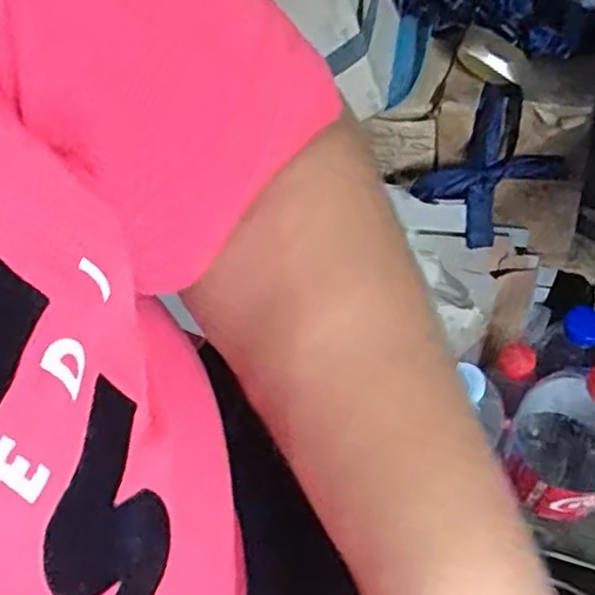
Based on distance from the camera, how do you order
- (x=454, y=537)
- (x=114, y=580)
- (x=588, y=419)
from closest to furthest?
(x=114, y=580)
(x=454, y=537)
(x=588, y=419)

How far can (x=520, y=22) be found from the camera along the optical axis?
0.544 metres

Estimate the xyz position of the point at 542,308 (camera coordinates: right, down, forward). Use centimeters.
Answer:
(22.1, 1.0, 67.4)

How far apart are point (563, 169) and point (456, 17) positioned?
14.0 centimetres

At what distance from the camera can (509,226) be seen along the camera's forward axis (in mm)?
608

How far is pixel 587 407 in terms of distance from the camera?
2.056 feet

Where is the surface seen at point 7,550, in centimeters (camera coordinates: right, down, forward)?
(-5.6, 4.9, 14.9)

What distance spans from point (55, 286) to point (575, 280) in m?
0.538

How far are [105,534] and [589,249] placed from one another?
54.6cm

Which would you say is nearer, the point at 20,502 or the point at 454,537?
the point at 20,502

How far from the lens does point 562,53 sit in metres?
0.542

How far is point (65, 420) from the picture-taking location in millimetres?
161

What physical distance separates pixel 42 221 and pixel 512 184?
45.9cm

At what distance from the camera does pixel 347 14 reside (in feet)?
1.549

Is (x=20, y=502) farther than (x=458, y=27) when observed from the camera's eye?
No

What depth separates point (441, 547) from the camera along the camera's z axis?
0.662 ft

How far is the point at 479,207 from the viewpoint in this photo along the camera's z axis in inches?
22.72

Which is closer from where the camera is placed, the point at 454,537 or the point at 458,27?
the point at 454,537

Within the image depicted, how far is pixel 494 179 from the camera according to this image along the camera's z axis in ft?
1.813

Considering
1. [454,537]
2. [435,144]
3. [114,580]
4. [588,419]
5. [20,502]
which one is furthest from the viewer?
[588,419]

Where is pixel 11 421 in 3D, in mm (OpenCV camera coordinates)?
(-57, 25, 152)

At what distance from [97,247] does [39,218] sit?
19mm

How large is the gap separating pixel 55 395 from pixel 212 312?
113 millimetres
